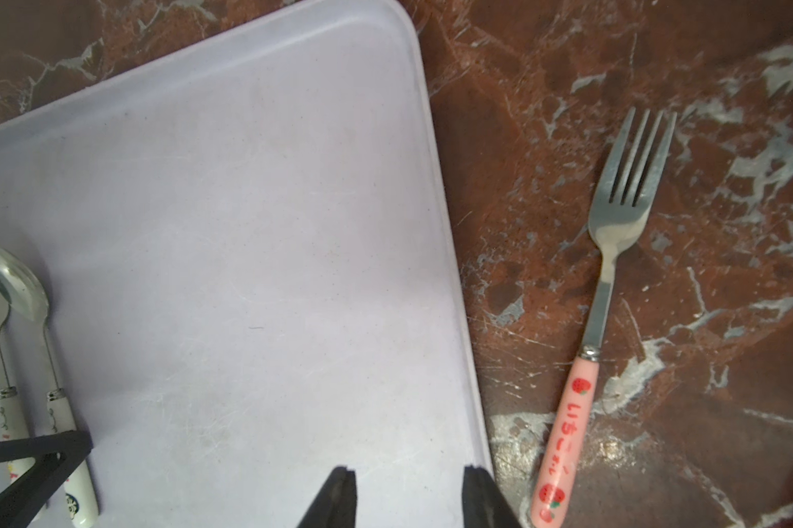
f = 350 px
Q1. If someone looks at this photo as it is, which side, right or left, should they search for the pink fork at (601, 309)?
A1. right

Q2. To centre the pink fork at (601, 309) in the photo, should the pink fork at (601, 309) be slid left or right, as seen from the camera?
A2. left

